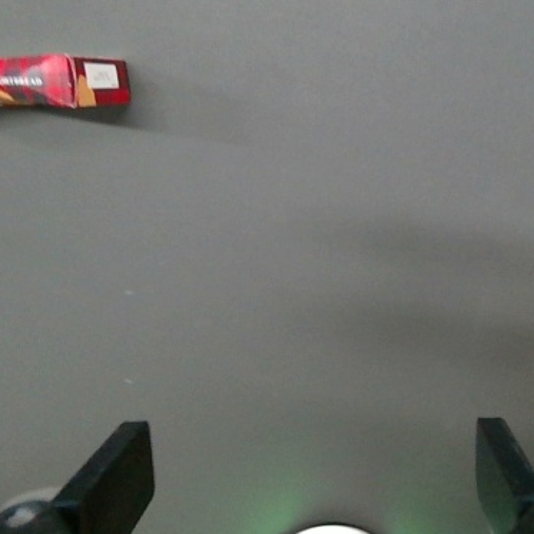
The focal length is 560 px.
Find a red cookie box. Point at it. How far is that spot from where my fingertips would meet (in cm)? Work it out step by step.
Where the fingertips would meet: pixel (309, 424), depth ~ 16.3 cm
Red cookie box: pixel (22, 82), depth ~ 43.5 cm
Ahead = object depth - fingertip depth = 43.5 - 16.3 = 27.2 cm
Right of the fingertips ~ -24.7 cm
Down from the fingertips ~ -18.2 cm
Distance = sqrt(ahead**2 + right**2 + down**2) = sqrt(27.2**2 + (-24.7)**2 + (-18.2)**2) = 41.0 cm
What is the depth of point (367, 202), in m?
0.564
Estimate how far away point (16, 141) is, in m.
0.561
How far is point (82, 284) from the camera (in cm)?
60.7
